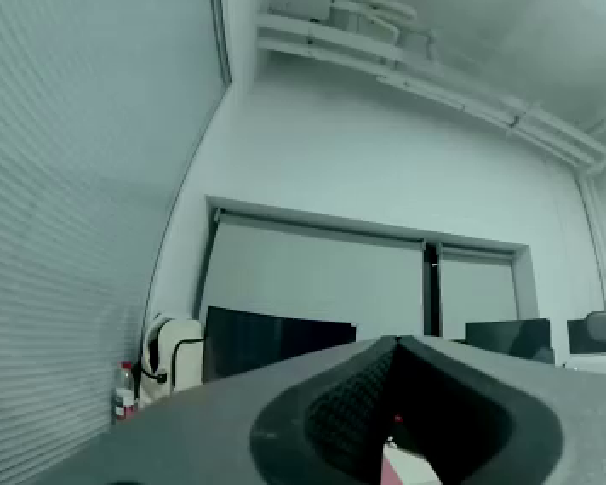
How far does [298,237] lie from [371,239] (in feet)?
1.477

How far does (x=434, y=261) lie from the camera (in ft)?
5.223

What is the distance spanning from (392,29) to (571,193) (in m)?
2.376

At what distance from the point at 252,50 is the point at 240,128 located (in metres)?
0.526

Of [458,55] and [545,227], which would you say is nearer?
[545,227]

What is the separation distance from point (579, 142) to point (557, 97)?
576 mm

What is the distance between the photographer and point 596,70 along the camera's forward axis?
3.563 ft

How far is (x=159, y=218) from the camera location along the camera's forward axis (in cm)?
107.0

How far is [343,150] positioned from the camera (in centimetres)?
158.4

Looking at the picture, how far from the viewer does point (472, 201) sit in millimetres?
1524

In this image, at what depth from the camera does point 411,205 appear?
4.894ft

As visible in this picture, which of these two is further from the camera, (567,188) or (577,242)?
(567,188)

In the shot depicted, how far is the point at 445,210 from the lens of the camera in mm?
1494

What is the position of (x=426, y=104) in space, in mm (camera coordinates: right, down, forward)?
(964, -1157, 1772)

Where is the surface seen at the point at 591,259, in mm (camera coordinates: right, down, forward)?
(2629, 259, 1438)

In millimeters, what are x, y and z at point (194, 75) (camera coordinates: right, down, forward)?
(-518, -700, 1030)

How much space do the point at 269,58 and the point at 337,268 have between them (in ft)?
5.512

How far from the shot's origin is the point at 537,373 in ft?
0.179

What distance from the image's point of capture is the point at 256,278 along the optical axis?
1.500m

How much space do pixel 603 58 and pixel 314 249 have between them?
10.708ft
